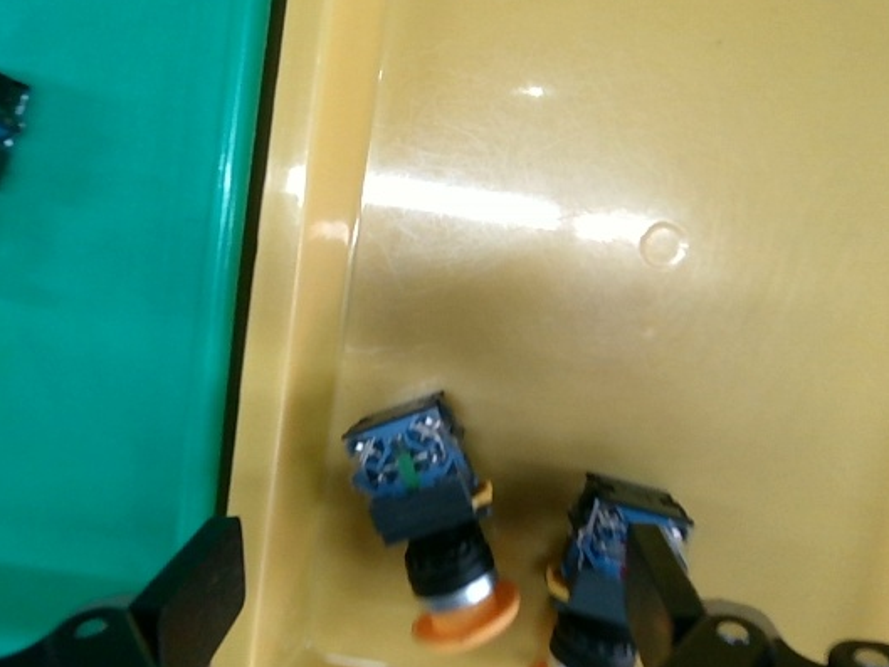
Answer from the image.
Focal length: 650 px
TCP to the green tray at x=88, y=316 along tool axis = 7.6 centimetres
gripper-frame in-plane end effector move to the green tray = left: 13.1 centimetres and up: 4.6 centimetres
